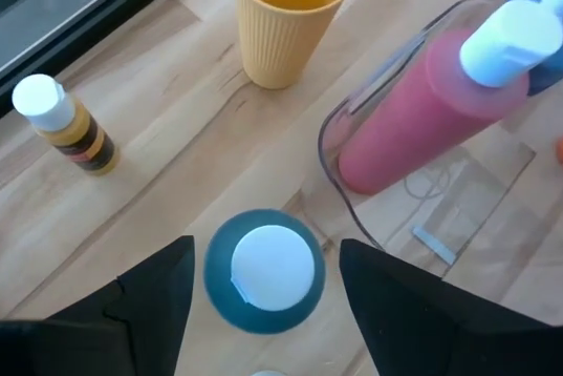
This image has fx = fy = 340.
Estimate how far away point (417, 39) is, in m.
0.326
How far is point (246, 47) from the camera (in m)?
0.269
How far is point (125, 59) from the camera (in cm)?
31.1
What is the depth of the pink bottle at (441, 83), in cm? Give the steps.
True size ≈ 4.7 cm
Opposite edges: (423, 53), (472, 135)
Apparent size = √((472 − 423)² + (135 − 53)²) = 96 px
Depth = focal length × true size ÷ apparent size = 340 × 4.7 ÷ 96 = 16.6 cm
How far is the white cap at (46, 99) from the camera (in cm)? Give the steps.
True size ≈ 2.7 cm
Opposite edges: (28, 119), (61, 85)
Apparent size = √((61 − 28)² + (119 − 85)²) = 47 px
Depth = focal length × true size ÷ apparent size = 340 × 2.7 ÷ 47 = 19.5 cm
